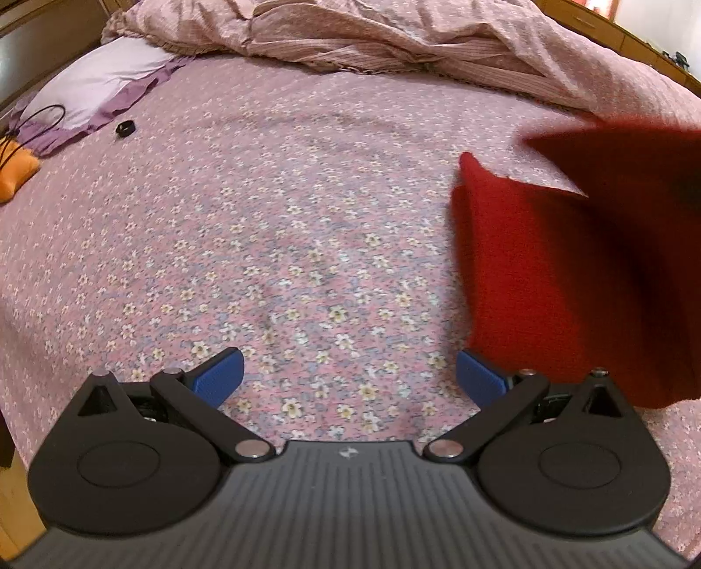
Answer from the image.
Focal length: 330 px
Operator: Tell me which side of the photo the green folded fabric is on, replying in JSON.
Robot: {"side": "right", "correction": "The folded fabric is red, not green."}
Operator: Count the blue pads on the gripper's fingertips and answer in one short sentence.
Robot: There are two blue pads.
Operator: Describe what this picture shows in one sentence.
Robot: A two-fingered gripper is held over a bed with a floral sheet, with a piece of red fabric being folded on the right and a rumpled cover and a pillow toward the back.
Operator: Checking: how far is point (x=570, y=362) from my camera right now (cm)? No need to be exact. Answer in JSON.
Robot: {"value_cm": 17}
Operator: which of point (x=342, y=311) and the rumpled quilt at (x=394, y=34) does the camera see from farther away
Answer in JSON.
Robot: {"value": "rumpled quilt at (x=394, y=34)"}
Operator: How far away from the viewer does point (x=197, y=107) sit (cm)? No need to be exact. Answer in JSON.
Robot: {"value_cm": 39}
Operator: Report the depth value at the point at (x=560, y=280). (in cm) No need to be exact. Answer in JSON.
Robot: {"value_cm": 20}
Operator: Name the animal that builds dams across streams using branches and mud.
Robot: The beaver
